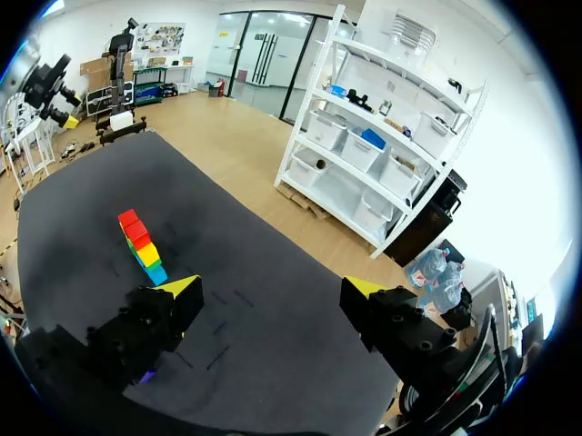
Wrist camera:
How far is pixel 169,91 from where the picture was taken? I need it in meters. Roughly is fine. Leave out the unit.
2.9
How far does pixel 347,180 lie from the point of view of this shot? I need it in meters. Roughly is fine. Leave out the unit.
1.9
Where along the depth axis is pixel 306,265, counting from the camera? I need it in meters. Roughly is fine. Leave out the unit.
0.4
In this picture, how far from the camera is pixel 364,137? I need it in meters. Roughly is fine. Leave out the unit.
1.2
